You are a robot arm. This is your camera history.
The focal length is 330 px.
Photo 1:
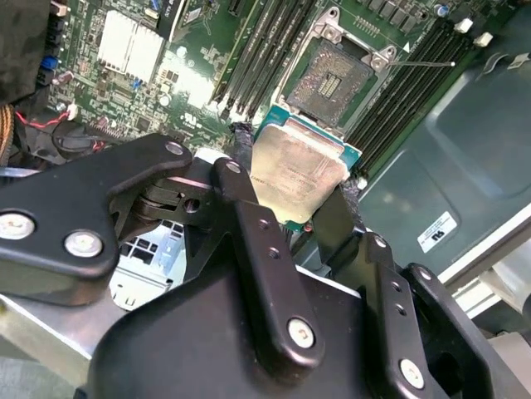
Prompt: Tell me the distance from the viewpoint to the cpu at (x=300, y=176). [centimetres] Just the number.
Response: 14.5

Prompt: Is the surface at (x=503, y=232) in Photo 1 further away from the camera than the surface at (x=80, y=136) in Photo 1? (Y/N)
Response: N

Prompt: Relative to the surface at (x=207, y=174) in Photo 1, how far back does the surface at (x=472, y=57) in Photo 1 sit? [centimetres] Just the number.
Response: 15.3

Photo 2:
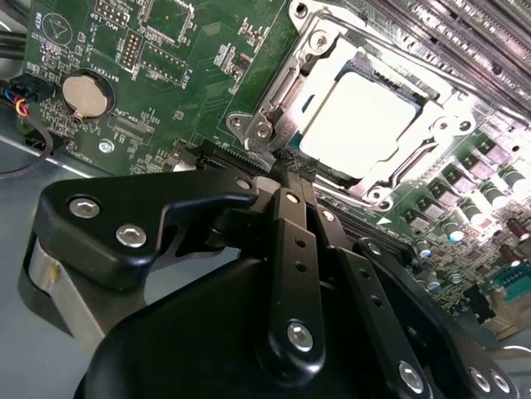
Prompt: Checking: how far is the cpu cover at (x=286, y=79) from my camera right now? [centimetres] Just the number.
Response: 14.1

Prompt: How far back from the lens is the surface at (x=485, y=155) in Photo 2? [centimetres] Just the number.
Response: 15.8

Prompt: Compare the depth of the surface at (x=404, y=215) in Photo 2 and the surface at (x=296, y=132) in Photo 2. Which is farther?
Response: surface at (x=404, y=215) in Photo 2

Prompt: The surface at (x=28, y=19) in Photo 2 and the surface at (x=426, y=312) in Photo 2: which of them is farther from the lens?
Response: surface at (x=28, y=19) in Photo 2

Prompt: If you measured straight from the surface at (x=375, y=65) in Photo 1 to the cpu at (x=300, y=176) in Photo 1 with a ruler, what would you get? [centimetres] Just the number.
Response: 17.4

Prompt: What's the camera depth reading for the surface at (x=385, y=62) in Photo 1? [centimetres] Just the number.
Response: 26.7

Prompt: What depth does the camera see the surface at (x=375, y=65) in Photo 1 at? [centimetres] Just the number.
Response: 26.7

